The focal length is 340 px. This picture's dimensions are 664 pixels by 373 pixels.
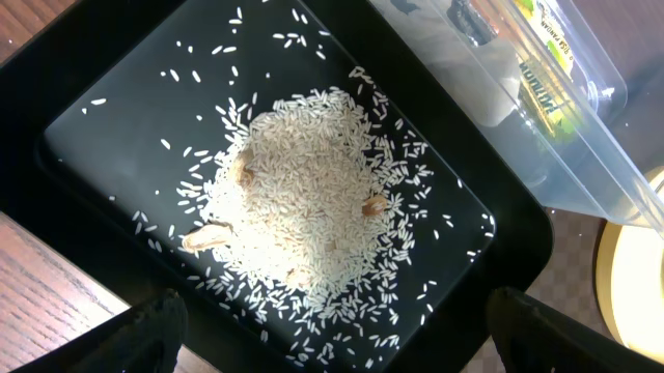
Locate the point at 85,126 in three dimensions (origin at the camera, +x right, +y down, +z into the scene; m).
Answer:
(-0.134, -0.033, 0.179)

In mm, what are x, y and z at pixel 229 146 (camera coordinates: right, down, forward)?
(-61, -24, 196)

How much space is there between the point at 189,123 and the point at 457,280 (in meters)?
0.20

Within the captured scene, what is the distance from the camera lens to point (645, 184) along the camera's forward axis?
142mm

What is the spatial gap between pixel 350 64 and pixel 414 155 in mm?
72

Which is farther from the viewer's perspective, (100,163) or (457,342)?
(457,342)

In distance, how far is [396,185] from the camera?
0.734 feet

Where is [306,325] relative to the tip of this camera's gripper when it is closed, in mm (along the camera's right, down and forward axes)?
(-17, 55, 120)

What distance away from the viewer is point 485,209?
24.3 centimetres

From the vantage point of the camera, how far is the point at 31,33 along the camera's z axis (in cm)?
17.2

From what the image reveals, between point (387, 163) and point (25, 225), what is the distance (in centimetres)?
18.6

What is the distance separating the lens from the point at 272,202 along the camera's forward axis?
0.20 metres

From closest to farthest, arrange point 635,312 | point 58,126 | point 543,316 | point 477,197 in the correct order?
1. point 543,316
2. point 58,126
3. point 477,197
4. point 635,312

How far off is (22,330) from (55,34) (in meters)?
0.15

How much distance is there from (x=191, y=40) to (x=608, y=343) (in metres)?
0.21

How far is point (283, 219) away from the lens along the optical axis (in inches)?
8.10

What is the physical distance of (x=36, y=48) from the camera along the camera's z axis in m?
0.14

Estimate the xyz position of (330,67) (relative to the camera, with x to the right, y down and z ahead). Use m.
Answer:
(-0.003, -0.074, 0.209)

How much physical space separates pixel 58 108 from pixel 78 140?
0.02 meters

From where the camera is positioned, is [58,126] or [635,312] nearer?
[58,126]

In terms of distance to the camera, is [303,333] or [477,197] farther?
[477,197]

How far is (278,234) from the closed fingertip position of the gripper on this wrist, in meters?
0.12

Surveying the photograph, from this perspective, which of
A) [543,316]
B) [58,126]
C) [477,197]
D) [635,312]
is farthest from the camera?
[635,312]

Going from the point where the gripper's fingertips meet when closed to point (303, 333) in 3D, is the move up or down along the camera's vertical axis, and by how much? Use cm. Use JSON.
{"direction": "down", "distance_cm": 6.0}

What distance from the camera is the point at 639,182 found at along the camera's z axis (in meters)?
0.14

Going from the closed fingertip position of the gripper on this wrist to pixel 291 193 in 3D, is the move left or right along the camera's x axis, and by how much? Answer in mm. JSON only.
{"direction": "left", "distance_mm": 26}

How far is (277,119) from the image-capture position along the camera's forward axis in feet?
0.66
